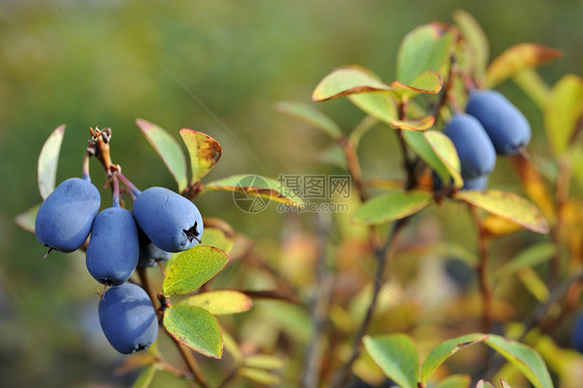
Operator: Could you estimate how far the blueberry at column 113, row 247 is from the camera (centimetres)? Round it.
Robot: about 13 centimetres
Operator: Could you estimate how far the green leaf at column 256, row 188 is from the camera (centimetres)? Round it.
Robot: about 14 centimetres
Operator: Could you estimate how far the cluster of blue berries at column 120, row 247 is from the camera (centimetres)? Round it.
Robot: about 13 centimetres
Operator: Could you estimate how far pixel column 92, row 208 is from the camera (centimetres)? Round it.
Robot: about 14 centimetres
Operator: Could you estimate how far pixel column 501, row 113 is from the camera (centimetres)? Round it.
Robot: about 17 centimetres
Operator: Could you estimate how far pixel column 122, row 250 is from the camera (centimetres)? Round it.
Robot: about 13 centimetres
